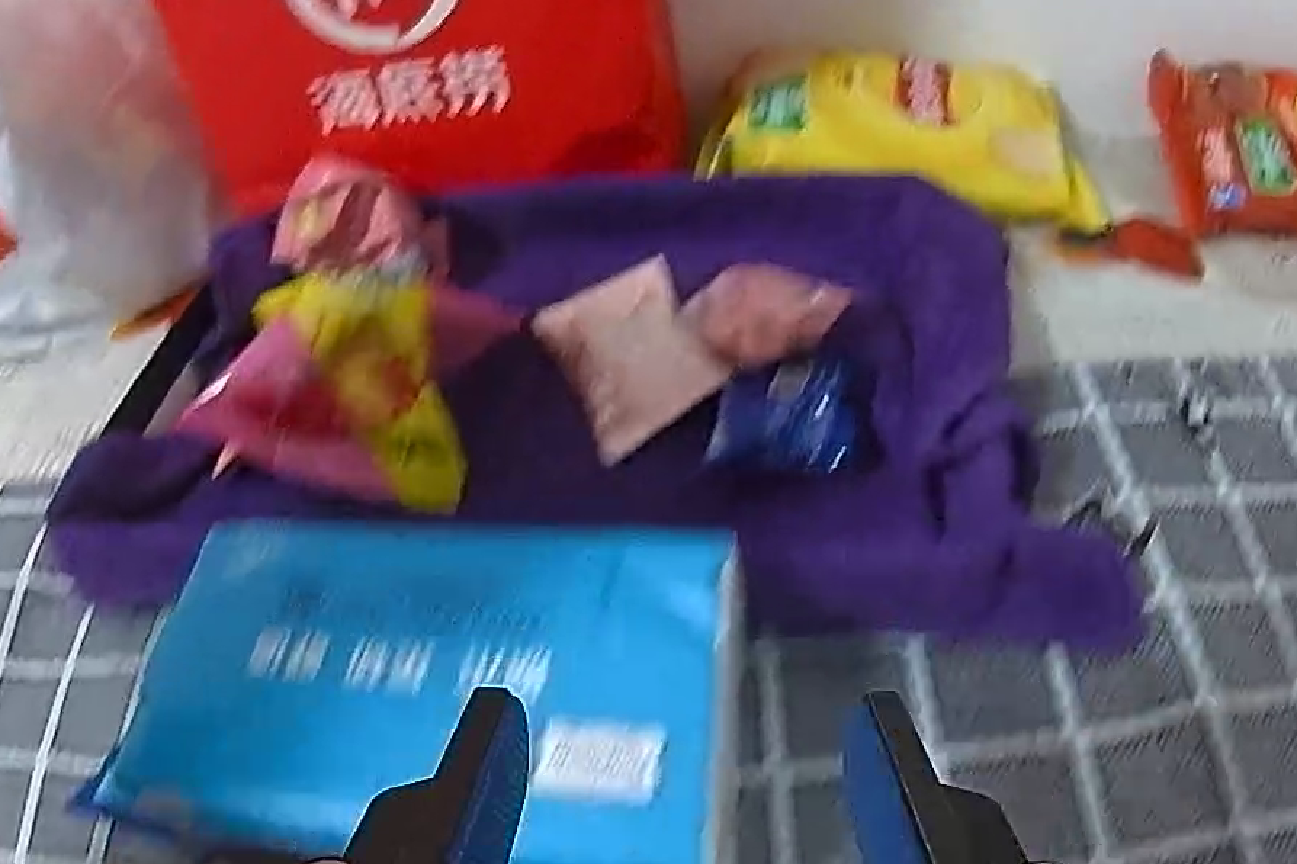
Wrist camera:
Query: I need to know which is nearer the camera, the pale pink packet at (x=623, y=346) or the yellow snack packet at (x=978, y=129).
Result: pale pink packet
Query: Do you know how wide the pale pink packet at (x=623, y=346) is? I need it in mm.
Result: 46
